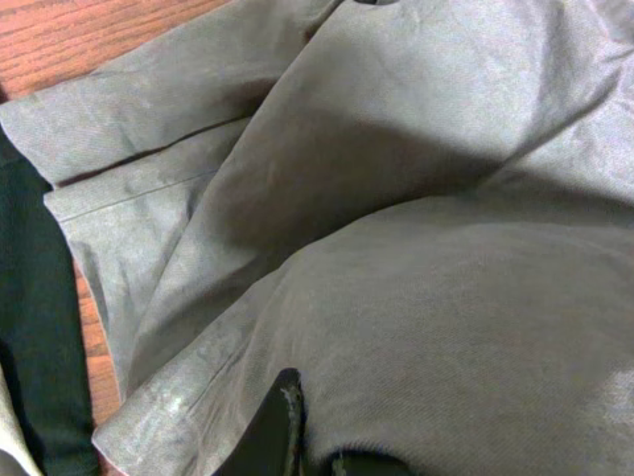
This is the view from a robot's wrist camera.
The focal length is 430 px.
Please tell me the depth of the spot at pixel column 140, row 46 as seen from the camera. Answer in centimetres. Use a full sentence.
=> The spot at pixel column 140, row 46 is at a depth of 22.2 cm.
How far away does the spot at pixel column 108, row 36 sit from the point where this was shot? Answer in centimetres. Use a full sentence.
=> The range from the camera to the spot at pixel column 108, row 36 is 23.1 cm.
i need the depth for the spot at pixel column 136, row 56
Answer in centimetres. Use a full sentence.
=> The camera is separated from the spot at pixel column 136, row 56 by 22.0 cm.
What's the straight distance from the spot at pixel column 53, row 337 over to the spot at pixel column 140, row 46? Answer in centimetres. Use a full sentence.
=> Measured in 3D, the distance from the spot at pixel column 53, row 337 to the spot at pixel column 140, row 46 is 15.9 cm.
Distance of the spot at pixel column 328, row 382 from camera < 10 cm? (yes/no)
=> Yes
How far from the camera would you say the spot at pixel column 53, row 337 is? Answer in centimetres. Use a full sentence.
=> The camera is separated from the spot at pixel column 53, row 337 by 22.2 cm.
